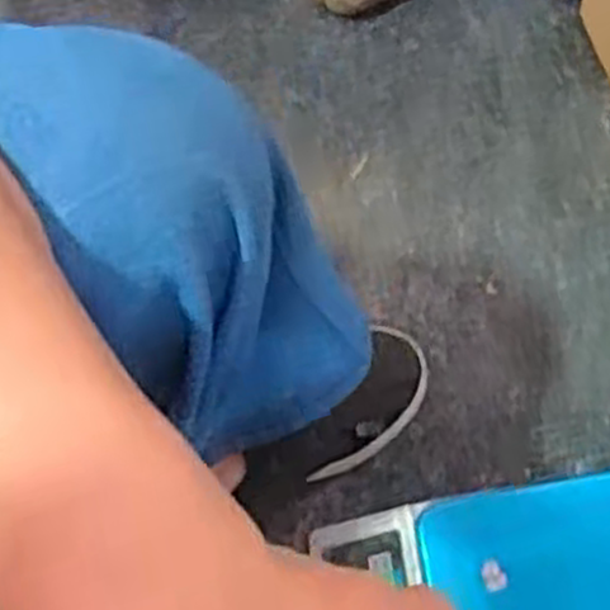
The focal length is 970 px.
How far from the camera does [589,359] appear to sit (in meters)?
0.704

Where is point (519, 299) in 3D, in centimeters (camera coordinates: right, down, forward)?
(16.1, -0.4, 72.4)

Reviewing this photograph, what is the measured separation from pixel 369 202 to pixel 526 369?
179 mm

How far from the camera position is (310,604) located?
24.2 cm

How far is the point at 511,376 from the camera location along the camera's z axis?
2.339 feet

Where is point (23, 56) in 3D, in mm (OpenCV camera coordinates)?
(-86, -77, 301)

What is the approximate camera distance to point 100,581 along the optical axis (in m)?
0.221

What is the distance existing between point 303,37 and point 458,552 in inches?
17.80

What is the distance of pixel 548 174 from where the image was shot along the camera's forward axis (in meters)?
0.752

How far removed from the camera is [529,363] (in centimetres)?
71.1

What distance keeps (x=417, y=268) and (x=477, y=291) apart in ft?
0.162

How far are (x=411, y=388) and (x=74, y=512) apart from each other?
0.500 m

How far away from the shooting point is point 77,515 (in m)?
0.221

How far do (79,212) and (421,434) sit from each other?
0.480m

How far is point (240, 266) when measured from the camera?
333 mm

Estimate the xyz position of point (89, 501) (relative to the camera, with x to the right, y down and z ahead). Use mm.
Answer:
(-46, 41, 221)

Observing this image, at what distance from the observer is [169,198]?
0.942 ft
